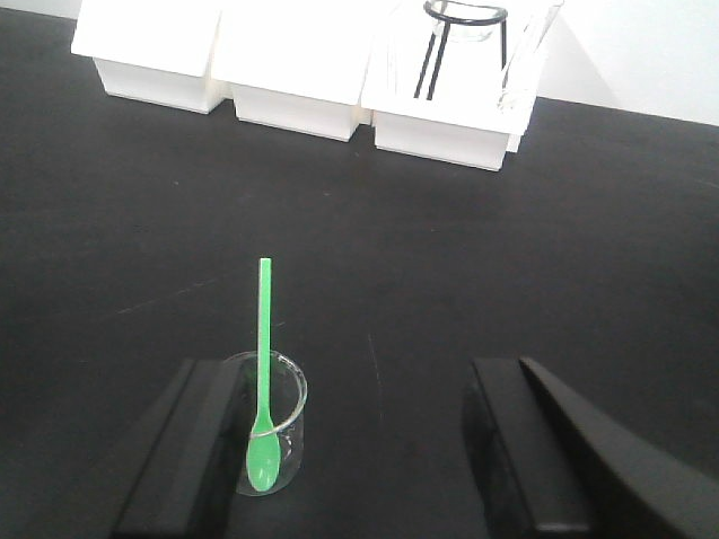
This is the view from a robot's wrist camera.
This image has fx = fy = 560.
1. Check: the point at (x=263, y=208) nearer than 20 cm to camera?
No.
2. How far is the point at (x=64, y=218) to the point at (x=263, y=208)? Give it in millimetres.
About 160 mm.
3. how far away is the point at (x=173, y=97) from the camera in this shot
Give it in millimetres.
About 608 mm.
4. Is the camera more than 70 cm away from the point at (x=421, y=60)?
No.
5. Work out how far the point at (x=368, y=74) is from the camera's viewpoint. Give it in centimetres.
About 52.7 cm.
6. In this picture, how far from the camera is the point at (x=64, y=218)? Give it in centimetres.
About 45.9 cm.
